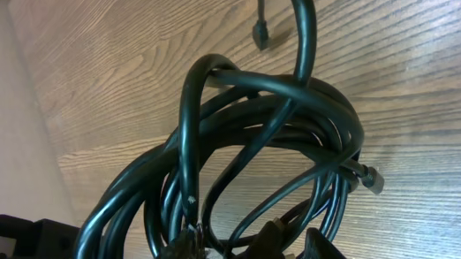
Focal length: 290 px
**You're looking through the wrist camera. How would you move to aim straight at the small connector at pixel (x=260, y=35)? I need it in mm.**
Right 2 millimeters; up 43 millimeters.

**How much does the wrist need to advance for the fingertips to be even with the small connector at pixel (x=260, y=35)? I need it in mm.**
~233 millimeters.

